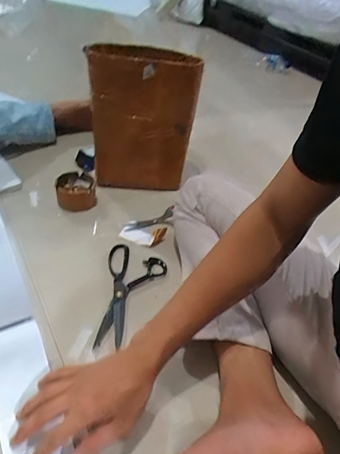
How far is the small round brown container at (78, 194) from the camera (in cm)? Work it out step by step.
Edges: (55, 192), (95, 192)
Actual span ≈ 8.3 cm
Apparent span = 95 - 55 = 40 px
Focal length ≈ 360 px
Distance from the camera = focal length * actual span / apparent span = 360 * 8.3 / 40 = 74.7 cm
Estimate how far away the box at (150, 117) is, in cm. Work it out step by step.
Edges: (145, 46), (146, 190)
Actual span ≈ 31.4 cm
Apparent span = sqrt((146 - 145)^2 + (190 - 46)^2) = 144 px
Distance from the camera = focal length * actual span / apparent span = 360 * 31.4 / 144 = 78.5 cm
